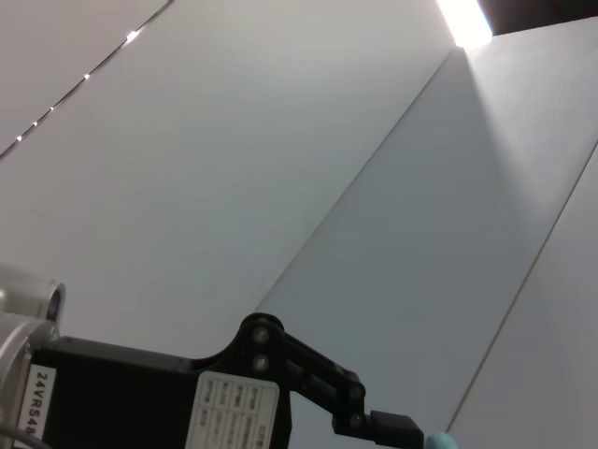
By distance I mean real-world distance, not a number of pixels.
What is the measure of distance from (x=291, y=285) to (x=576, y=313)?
0.42 m

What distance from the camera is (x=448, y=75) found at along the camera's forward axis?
3.410ft

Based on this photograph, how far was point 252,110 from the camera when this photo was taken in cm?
84.2

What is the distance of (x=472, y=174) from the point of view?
2.639 feet

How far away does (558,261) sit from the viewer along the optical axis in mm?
622

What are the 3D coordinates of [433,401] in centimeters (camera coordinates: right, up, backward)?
(13.2, -18.2, -58.9)

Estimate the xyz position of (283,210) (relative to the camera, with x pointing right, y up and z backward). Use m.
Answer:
(-0.034, 0.023, -0.892)

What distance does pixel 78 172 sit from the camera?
2.293ft

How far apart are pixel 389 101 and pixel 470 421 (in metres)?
0.61

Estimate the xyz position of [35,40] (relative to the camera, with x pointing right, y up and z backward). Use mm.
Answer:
(-309, 212, -654)

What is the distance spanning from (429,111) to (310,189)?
0.26 metres

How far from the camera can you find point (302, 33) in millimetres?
882

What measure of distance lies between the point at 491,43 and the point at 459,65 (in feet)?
0.21

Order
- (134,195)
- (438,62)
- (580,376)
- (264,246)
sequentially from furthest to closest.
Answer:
(438,62), (264,246), (134,195), (580,376)

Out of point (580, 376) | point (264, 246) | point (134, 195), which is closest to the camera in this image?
point (580, 376)

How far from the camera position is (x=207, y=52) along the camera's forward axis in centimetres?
79.0

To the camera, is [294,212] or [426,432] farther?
[294,212]

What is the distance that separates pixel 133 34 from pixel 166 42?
0.04 meters

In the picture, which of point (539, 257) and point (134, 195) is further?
point (134, 195)

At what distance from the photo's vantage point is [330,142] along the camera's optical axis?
0.94 meters

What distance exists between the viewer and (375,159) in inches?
38.81

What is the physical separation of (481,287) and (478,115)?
34.9 centimetres

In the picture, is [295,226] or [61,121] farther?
[295,226]
